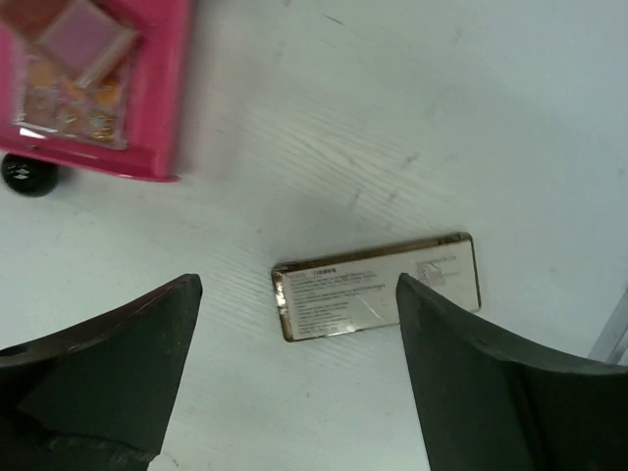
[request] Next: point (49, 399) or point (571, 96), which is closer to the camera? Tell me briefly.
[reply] Going with point (49, 399).
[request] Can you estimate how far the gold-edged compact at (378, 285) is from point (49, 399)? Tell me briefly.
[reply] Looks like 19.8 cm.
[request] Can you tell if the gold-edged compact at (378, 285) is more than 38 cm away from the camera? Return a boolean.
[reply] false
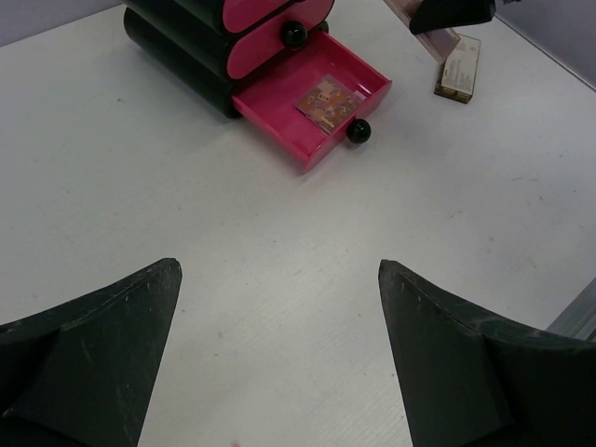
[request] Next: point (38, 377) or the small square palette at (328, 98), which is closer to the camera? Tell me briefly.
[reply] Going with point (38, 377).
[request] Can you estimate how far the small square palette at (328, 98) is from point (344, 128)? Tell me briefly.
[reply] Looks like 6.6 cm.
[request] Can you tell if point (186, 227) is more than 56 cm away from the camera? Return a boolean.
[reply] false
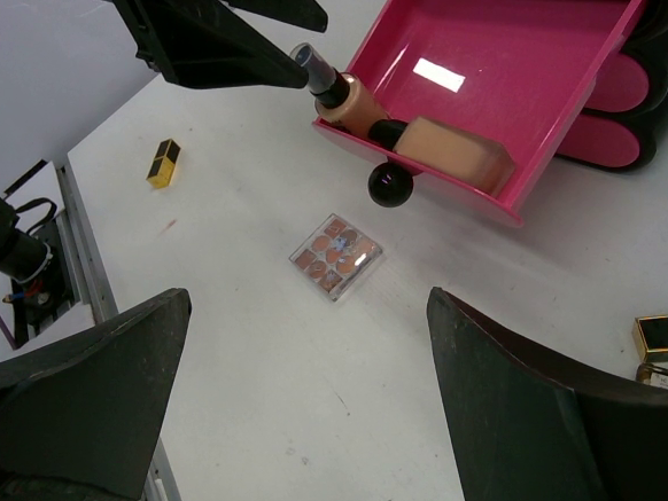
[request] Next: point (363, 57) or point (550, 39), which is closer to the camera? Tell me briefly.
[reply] Going with point (550, 39).
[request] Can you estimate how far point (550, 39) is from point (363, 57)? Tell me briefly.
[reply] Looks like 13.0 cm.
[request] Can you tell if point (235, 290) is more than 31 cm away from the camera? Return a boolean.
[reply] true
